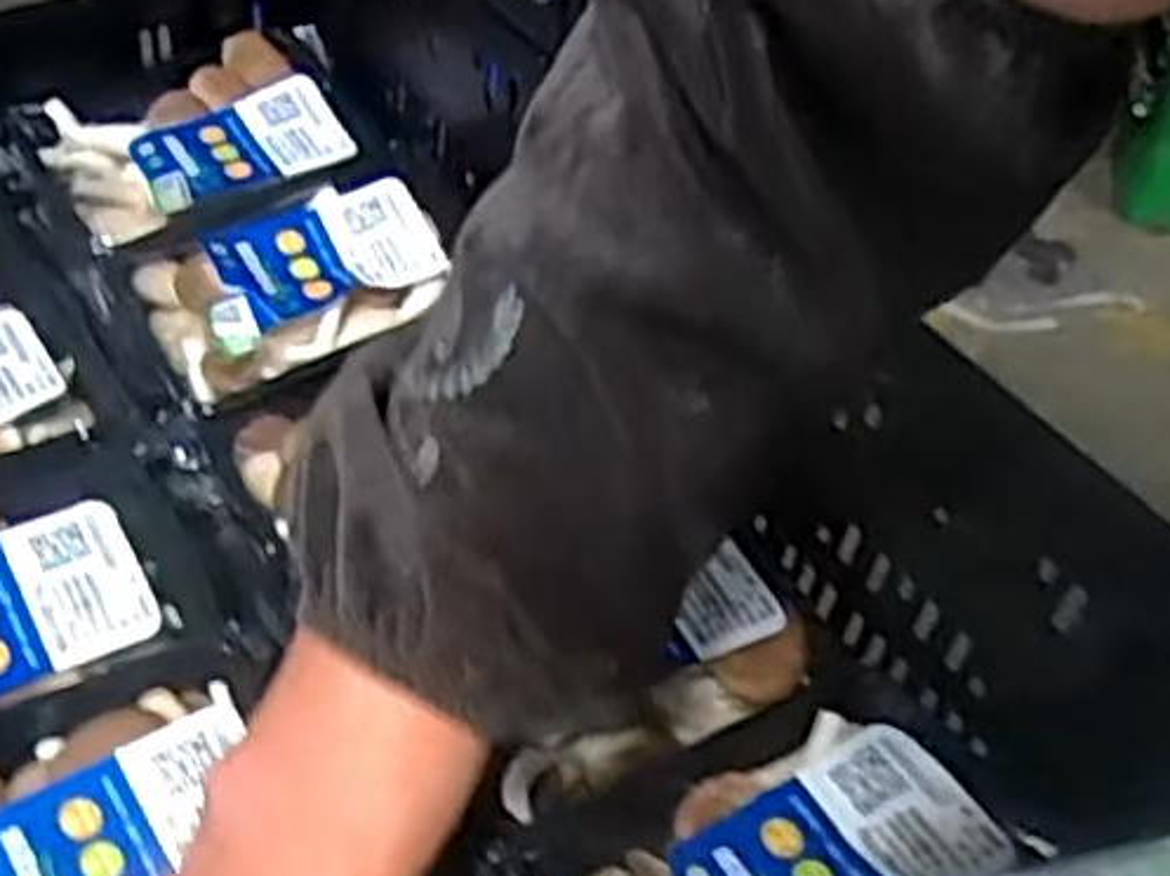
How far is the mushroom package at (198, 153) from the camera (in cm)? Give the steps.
Edge pixels: (56, 180), (319, 84)
Actual span: about 13.7 cm
Span in the image = sqrt((319 - 56)^2 + (180 - 84)^2) = 280 px
Focal length: about 1400 px
Depth = focal length * actual span / span in the image = 1400 * 13.7 / 280 = 68.5 cm
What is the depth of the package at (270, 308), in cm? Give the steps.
Edge pixels: (156, 343), (431, 219)
Actual span: about 13.4 cm
Span in the image = sqrt((431 - 156)^2 + (343 - 219)^2) = 302 px
Depth = focal length * actual span / span in the image = 1400 * 13.4 / 302 = 62.1 cm
